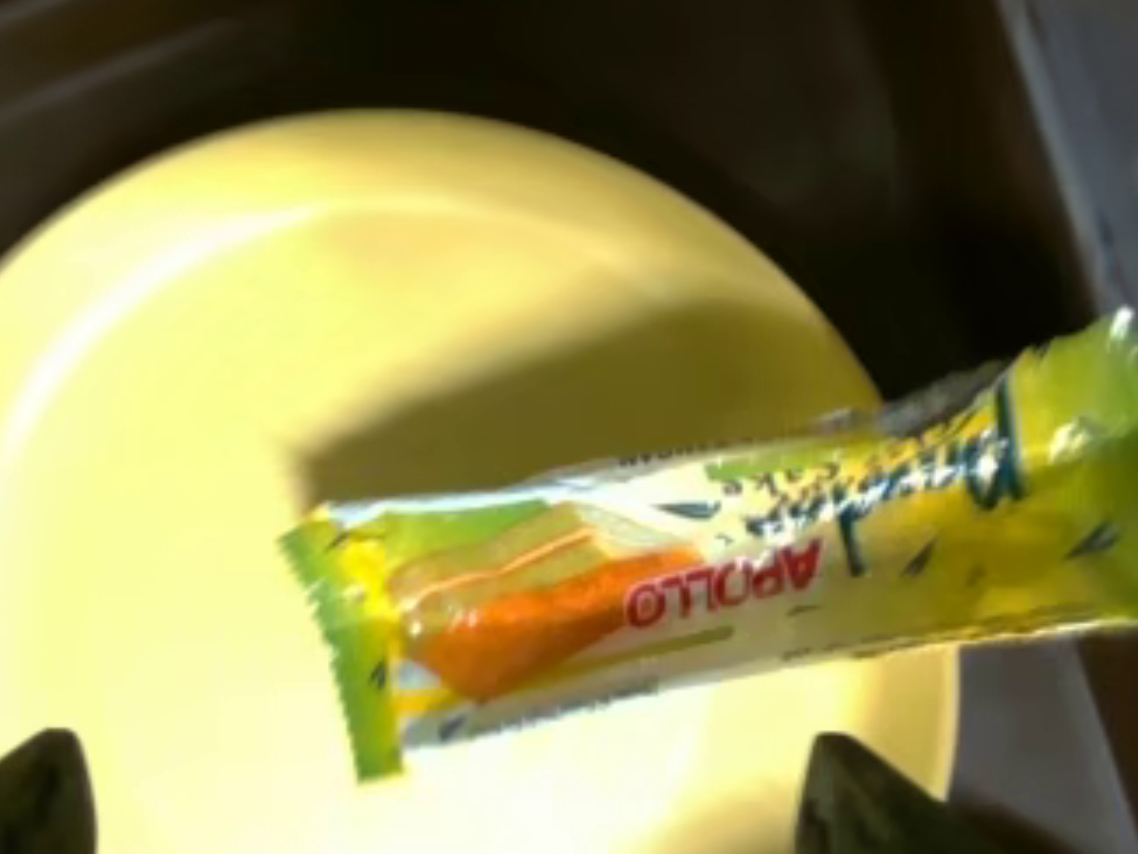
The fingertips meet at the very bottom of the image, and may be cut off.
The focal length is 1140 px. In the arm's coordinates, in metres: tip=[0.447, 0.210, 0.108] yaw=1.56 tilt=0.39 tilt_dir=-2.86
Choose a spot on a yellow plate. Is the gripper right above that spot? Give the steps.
Yellow plate: pixel (351, 264)
Where the gripper would land: (494, 618)
Offset right in the image: about -0.028 m
Offset up in the image: about 0.056 m
Image right, in the arm's axes = (cos(yaw), sin(yaw)) = (cos(1.56), sin(1.56)) = (0.011, 1.000)
Image up, in the arm's axes = (-sin(yaw), cos(yaw)) = (-1.000, 0.011)
Move = offset right * image right + offset up * image up = -0.028 * (0.011, 1.000) + 0.056 * (-1.000, 0.011) = (-0.056, -0.027) m
Target = tip + move = (0.447, 0.210) + (-0.056, -0.027) = (0.391, 0.183) m
Distance to move = sqrt((-0.056)^2 + (-0.027)^2) = 0.062 m
Lined up (within 0.02 m)? 0.062 >= 0.02, so no
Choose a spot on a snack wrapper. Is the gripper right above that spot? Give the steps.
Snack wrapper: pixel (968, 516)
Where the gripper would land: (494, 618)
Offset right in the image: about 0.067 m
Offset up in the image: about 0.018 m
Image right, in the arm's axes = (cos(yaw), sin(yaw)) = (cos(1.56), sin(1.56)) = (0.011, 1.000)
Image up, in the arm's axes = (-sin(yaw), cos(yaw)) = (-1.000, 0.011)
Move = offset right * image right + offset up * image up = 0.067 * (0.011, 1.000) + 0.018 * (-1.000, 0.011) = (-0.017, 0.067) m
Target = tip + move = (0.447, 0.210) + (-0.017, 0.067) = (0.430, 0.277) m
Distance to move = sqrt((-0.017)^2 + 0.067^2) = 0.069 m
Lined up (within 0.02 m)? 0.069 >= 0.02, so no
